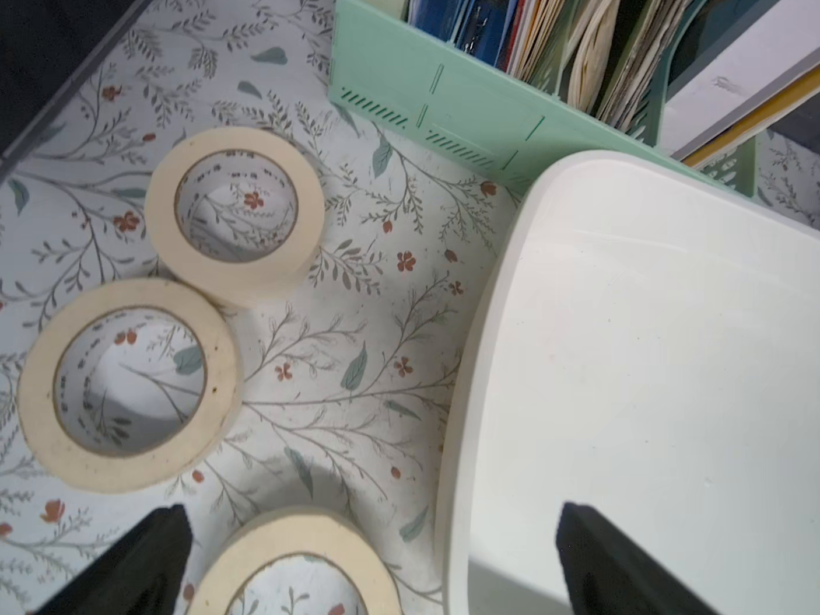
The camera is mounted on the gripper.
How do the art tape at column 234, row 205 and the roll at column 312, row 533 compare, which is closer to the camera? the roll
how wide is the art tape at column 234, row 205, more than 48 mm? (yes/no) yes
